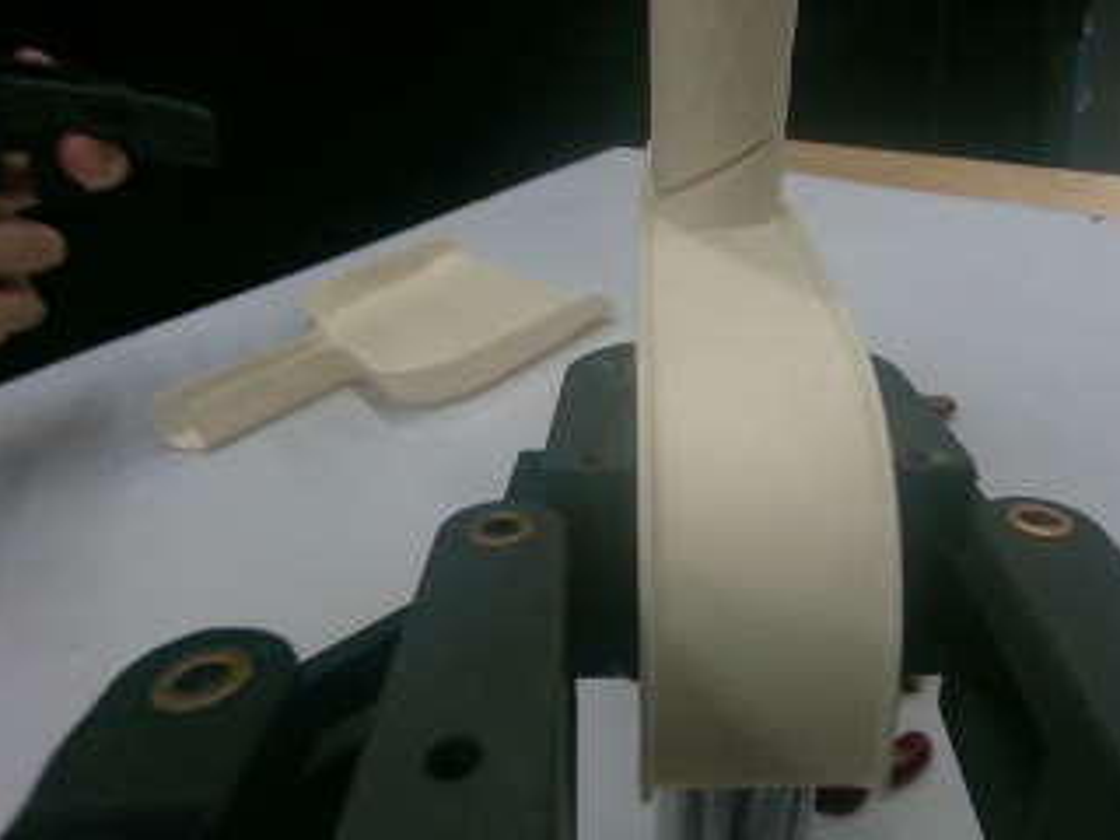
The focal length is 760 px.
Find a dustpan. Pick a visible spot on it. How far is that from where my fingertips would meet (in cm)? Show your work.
Where the fingertips would meet: at (731, 464), depth: about 11.2 cm
Dustpan: at (432, 323), depth: about 38.6 cm
Forward = object depth - fingertip depth = 38.6 - 11.2 = 27.4 cm
Right of the fingertips: about -13.0 cm
Down from the fingertips: about -5.5 cm
Distance = sqrt(forward^2 + right^2 + down^2) = sqrt(27.4^2 + (-13.0)^2 + (-5.5)^2) = 30.8 cm
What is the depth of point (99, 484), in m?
0.320
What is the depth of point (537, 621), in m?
0.061
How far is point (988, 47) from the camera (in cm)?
128.2
